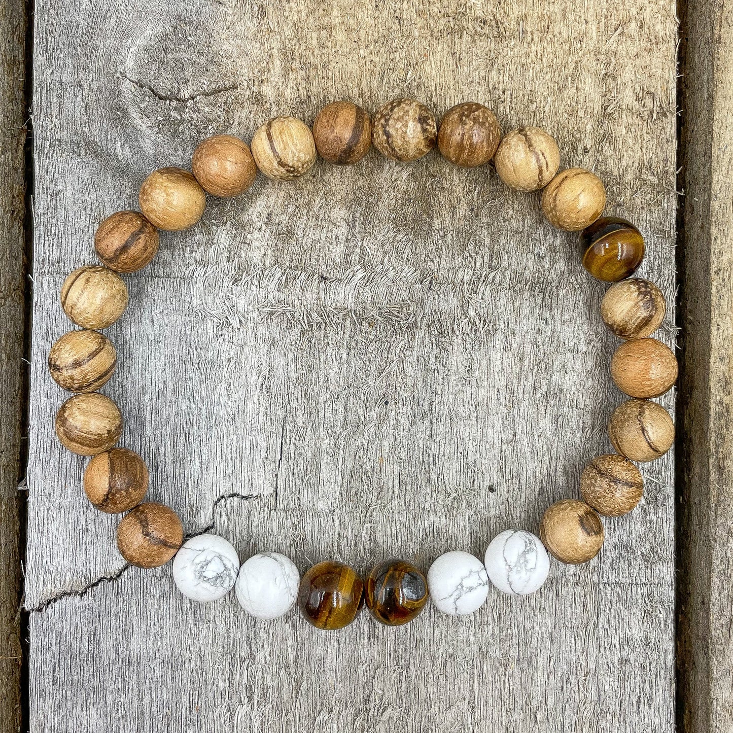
### the beaded bracelet seen at (x=387, y=578) broader than 3.2 centimeters
Reply YES or NO.
YES.

